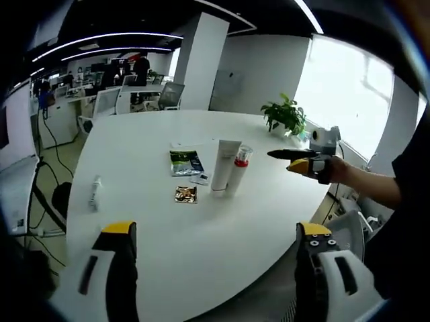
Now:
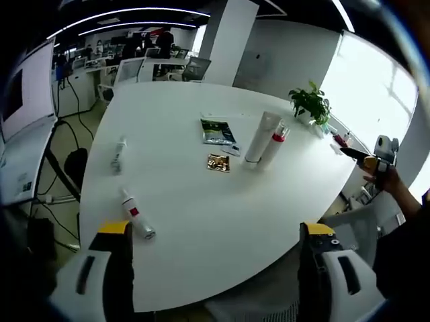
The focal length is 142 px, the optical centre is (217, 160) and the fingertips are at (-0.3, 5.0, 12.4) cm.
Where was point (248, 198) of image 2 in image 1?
[217, 226]
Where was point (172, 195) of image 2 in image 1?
[144, 230]
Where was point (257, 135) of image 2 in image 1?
[218, 165]
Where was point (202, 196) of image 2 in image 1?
[171, 229]
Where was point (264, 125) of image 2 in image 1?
[222, 154]
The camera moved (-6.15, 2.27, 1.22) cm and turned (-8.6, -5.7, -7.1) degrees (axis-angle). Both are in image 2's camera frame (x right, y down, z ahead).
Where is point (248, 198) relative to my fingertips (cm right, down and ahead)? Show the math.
Match in image 1: (217, 226)
Lens distortion: too large to triangulate
Depth ≈ 34.7 cm
Right of the camera ≈ 8.0 cm
Down from the camera ≈ 9.5 cm
From the fingertips = (right, down, depth) − fingertips = (8.0, 9.5, 34.7) − (-0.3, 5.0, 12.4) = (8.3, 4.5, 22.3) cm
Between the fingers? no
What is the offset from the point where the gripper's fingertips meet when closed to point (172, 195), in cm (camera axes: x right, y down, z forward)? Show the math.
Match in image 1: (144, 230)
Lens distortion: too large to triangulate
Depth ≈ 30.1 cm
Right of the camera ≈ -10.2 cm
Down from the camera ≈ 7.8 cm
From the fingertips = (right, down, depth) − fingertips = (-10.2, 7.8, 30.1) − (-0.3, 5.0, 12.4) = (-9.9, 2.8, 17.7) cm
Between the fingers? no
